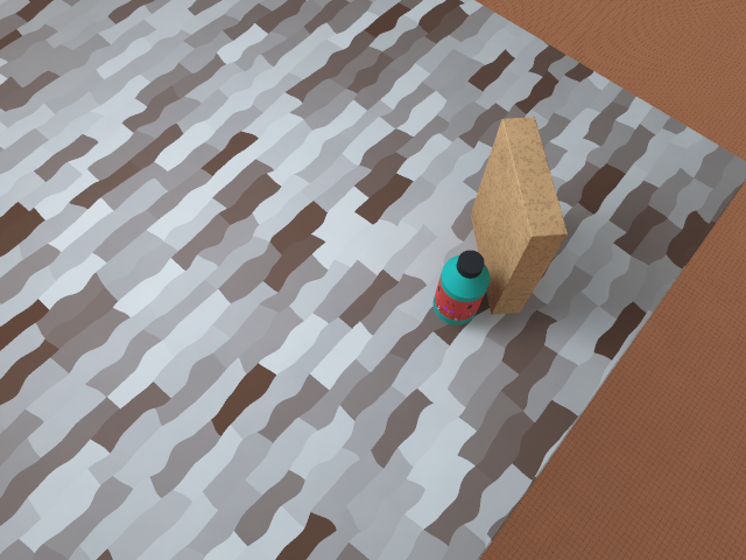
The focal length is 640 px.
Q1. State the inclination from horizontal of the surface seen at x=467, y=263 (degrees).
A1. Approx. 1°

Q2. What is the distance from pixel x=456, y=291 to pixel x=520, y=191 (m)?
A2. Approx. 0.140 m

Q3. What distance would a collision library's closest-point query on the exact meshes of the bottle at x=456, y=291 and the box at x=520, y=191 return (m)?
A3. Approx. 0.015 m

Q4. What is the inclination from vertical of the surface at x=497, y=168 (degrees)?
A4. Approx. 0°

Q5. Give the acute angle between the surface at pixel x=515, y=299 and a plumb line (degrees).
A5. Approx. 0°

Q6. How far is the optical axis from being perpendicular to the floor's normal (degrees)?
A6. Approx. 63°

